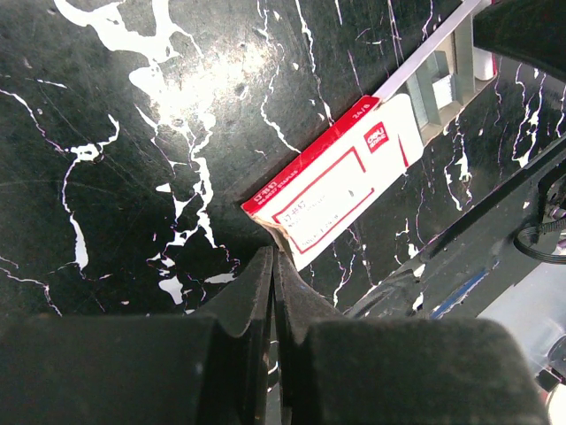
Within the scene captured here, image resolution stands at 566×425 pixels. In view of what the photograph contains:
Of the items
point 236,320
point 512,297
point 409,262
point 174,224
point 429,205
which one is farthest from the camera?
point 512,297

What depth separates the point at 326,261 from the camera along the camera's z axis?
174 mm

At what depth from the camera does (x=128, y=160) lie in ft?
0.349

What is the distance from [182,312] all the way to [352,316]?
0.387 feet

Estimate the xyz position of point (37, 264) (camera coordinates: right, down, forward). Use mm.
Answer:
(-74, 15, 106)

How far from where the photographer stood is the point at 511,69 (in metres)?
0.182

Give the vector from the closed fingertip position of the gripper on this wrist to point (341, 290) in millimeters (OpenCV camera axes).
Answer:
(38, 23, 42)

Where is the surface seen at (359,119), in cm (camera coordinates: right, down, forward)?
(3.2, -3.7, 13.3)

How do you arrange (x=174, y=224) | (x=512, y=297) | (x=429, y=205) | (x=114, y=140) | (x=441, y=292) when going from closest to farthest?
(x=114, y=140) < (x=174, y=224) < (x=429, y=205) < (x=441, y=292) < (x=512, y=297)

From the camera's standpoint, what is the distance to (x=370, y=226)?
18.0 cm

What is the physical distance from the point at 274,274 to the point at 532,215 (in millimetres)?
275

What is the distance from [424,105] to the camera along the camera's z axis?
0.502ft

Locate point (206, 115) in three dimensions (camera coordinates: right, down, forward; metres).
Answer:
(-0.023, -0.032, 0.112)

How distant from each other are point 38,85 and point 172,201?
0.049 metres

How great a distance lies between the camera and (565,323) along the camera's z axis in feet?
1.711

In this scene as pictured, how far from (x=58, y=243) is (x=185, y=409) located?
0.098 m

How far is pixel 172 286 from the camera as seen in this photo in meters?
0.134

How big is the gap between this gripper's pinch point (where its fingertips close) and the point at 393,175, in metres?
0.064

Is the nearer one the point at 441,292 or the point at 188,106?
the point at 188,106

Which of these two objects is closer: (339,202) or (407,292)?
(339,202)

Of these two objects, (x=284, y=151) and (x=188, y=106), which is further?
(x=284, y=151)

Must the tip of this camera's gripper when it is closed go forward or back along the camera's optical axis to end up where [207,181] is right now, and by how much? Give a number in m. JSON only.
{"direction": "back", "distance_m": 0.027}

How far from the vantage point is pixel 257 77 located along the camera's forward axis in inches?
4.56

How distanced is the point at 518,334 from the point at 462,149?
34.7cm

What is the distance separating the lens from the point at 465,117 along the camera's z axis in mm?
180

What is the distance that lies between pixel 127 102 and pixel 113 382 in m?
0.089

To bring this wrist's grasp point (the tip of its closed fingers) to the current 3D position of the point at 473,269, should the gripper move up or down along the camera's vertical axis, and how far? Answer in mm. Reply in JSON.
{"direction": "down", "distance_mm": 25}
